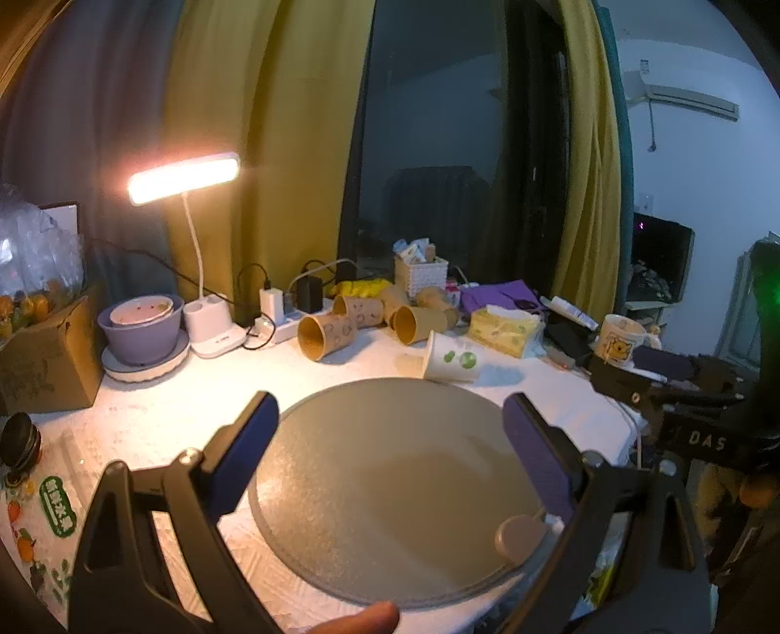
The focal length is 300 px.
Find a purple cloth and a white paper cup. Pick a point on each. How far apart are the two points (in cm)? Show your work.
Purple cloth: pixel (510, 296), depth ~ 70.8 cm
White paper cup: pixel (451, 360), depth ~ 41.5 cm
Difference across the image ~ 24.6 cm
Depth difference = 70.8 - 41.5 = 29.3 cm
Straight-line distance = sqrt(difference across the image**2 + depth difference**2) = sqrt(24.6**2 + 29.3**2) = 38.3 cm
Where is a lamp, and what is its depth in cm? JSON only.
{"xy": [212, 331], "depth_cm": 47.9}
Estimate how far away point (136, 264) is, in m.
0.39
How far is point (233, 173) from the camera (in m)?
0.34
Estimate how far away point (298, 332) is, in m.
0.49
